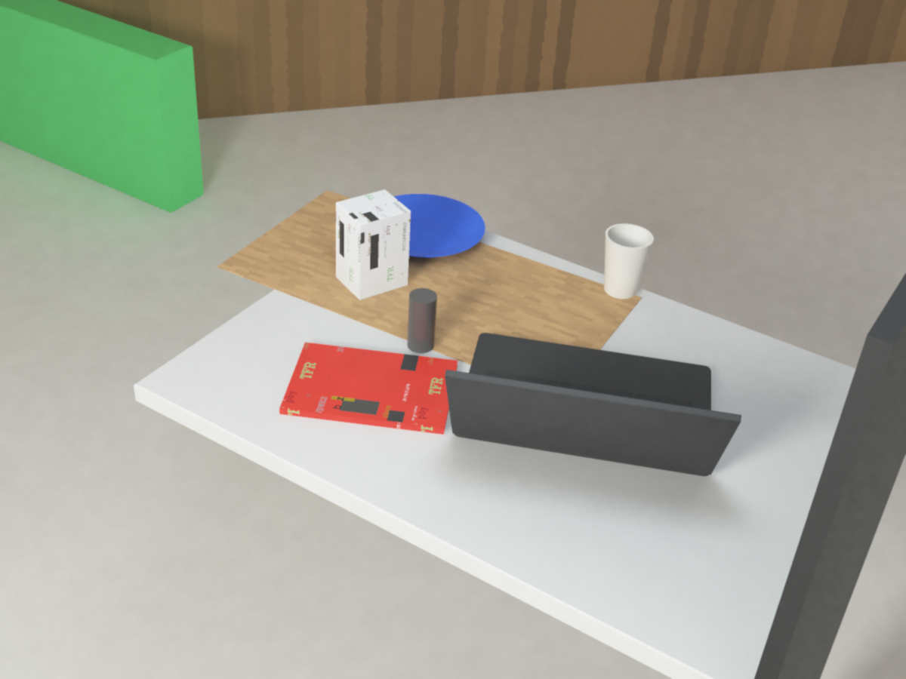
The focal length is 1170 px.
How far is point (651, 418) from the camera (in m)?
1.235
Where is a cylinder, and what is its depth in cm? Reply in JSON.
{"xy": [421, 320], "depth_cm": 151.3}
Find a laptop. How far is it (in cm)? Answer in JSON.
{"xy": [590, 412], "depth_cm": 125.2}
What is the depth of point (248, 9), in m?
3.789
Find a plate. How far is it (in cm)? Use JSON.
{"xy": [441, 225], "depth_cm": 180.9}
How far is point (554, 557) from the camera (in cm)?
126.1
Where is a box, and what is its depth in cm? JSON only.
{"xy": [372, 244], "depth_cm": 159.4}
